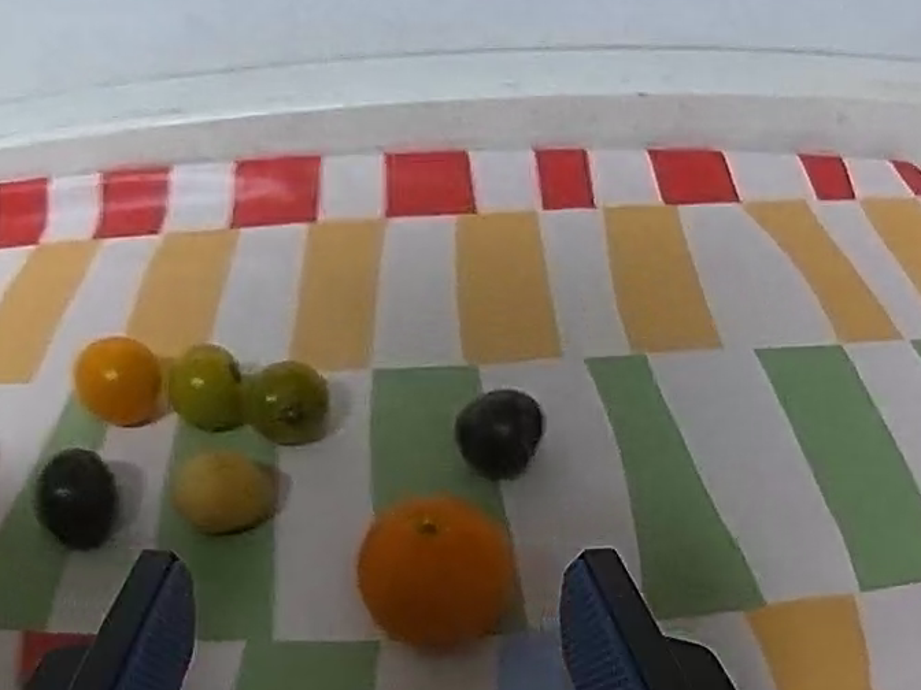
The real-world width of the dark fruit at (498, 434) is close to three centimetres.
